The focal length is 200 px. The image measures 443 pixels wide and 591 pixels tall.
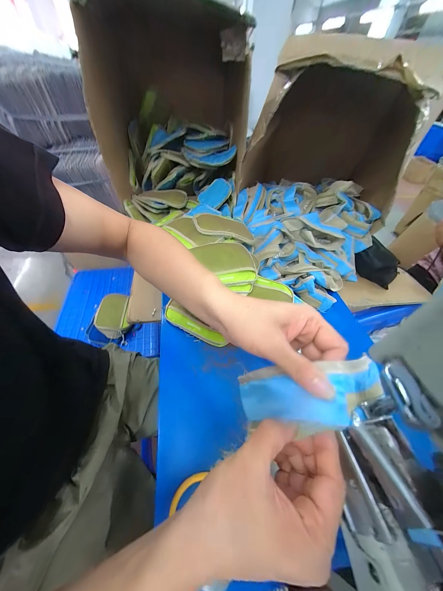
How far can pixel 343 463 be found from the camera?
0.166 metres

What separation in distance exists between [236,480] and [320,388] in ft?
0.316

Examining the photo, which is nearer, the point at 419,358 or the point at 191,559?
the point at 419,358

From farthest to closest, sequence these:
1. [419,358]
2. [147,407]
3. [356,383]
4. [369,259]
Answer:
[369,259]
[147,407]
[356,383]
[419,358]

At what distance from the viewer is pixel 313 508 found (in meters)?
0.139

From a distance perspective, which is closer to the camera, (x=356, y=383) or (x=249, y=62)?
(x=356, y=383)

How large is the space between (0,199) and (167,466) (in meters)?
0.454

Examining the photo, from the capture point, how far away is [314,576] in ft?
0.392

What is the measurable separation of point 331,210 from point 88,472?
3.228ft

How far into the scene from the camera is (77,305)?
3.112ft

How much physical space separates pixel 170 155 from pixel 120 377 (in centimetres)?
86.3

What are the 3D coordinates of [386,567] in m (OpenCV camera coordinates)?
(0.114, 0.189, 0.135)

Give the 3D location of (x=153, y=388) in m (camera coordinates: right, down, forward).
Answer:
(-0.156, 0.214, 0.454)

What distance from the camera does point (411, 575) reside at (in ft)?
0.414

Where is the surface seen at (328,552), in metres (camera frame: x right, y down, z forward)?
(0.069, 0.165, 0.125)

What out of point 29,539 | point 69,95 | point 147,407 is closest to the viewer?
point 29,539

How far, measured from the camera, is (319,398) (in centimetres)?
17.2

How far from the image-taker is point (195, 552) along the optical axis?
0.436ft

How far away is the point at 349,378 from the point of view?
17.7 cm

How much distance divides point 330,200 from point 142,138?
1.013m

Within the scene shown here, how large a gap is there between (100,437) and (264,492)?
0.358 metres

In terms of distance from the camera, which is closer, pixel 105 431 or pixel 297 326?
pixel 297 326

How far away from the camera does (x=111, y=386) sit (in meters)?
0.440
